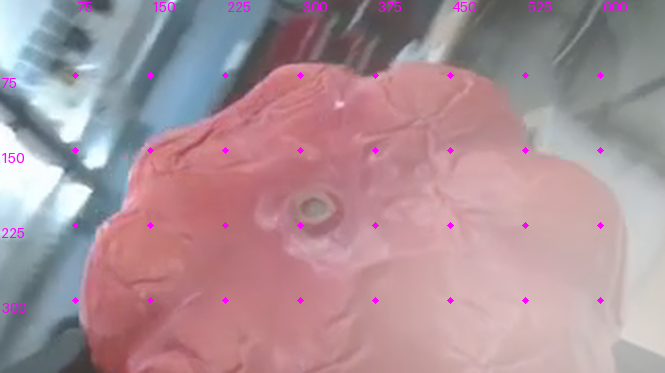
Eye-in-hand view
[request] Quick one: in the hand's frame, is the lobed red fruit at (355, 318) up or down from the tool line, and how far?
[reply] 0.019 meters up
